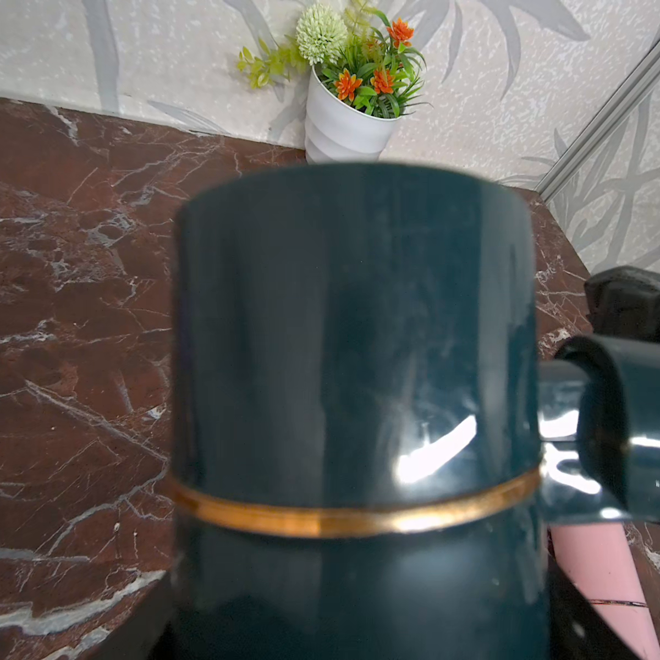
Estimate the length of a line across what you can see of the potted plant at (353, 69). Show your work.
Physical size ≈ 14.6 cm
Endpoints: (306, 106), (409, 27)
Size in pixels = sqrt((409 - 306)^2 + (106 - 27)^2) = 130 px
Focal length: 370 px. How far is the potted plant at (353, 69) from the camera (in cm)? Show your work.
Depth = focal length * physical size / size in pixels = 370 * 14.6 / 130 = 41.6 cm
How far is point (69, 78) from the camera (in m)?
0.43
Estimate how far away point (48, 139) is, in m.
0.39
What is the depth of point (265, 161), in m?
0.51
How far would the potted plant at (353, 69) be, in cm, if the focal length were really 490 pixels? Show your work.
Depth = focal length * physical size / size in pixels = 490 * 14.6 / 130 = 55.0 cm
